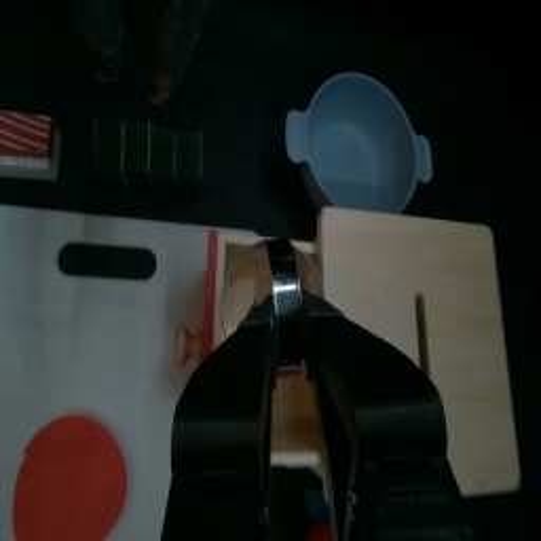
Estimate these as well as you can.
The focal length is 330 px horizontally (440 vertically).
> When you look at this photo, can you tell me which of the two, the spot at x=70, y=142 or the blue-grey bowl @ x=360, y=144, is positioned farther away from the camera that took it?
the blue-grey bowl @ x=360, y=144
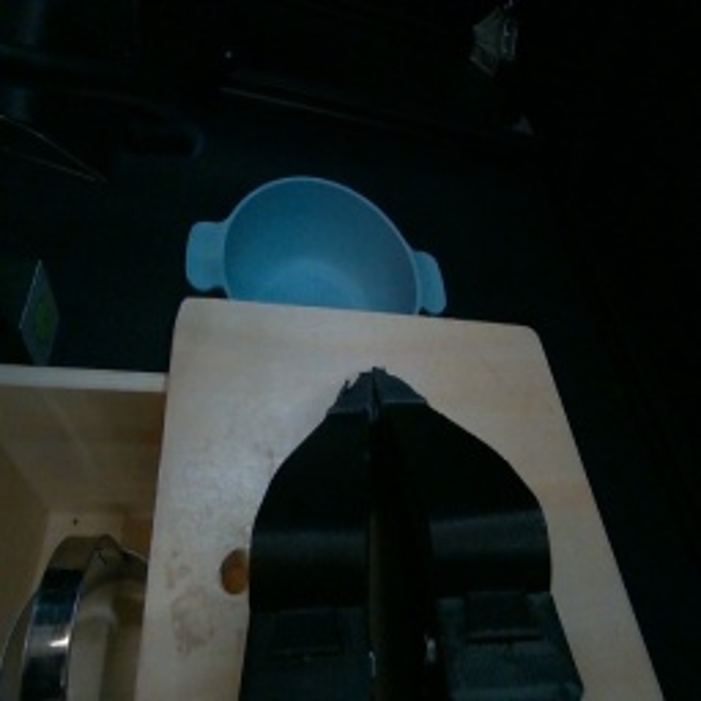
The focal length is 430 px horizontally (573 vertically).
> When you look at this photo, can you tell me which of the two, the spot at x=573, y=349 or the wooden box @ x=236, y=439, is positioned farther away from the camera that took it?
the spot at x=573, y=349
